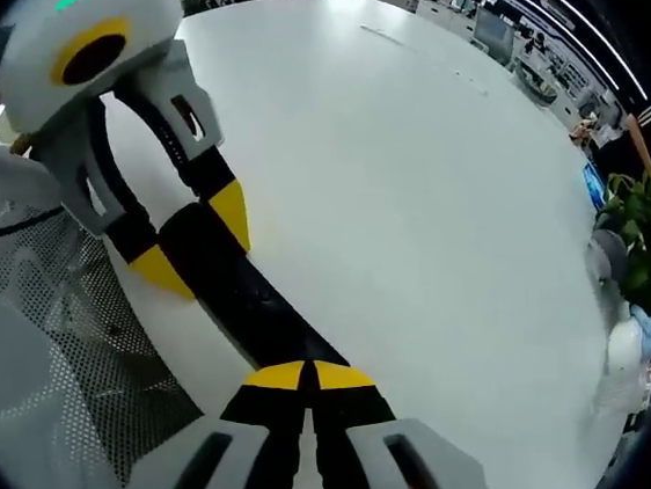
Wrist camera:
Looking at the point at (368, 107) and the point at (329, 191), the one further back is the point at (368, 107).
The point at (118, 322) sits 120 mm from the camera.
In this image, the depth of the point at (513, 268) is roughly 185 mm.
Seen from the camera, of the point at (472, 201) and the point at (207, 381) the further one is the point at (472, 201).
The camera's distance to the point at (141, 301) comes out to 131 mm.
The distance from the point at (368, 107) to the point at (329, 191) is 131 mm.
